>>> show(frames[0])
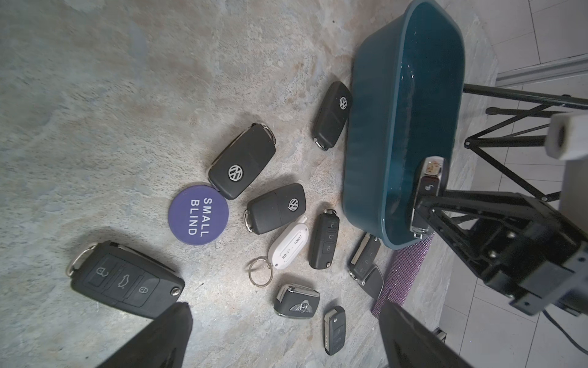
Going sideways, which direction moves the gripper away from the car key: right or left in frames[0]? left
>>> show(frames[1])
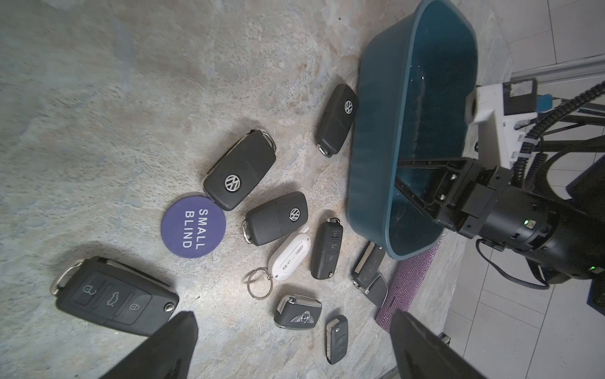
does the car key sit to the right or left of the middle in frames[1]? left
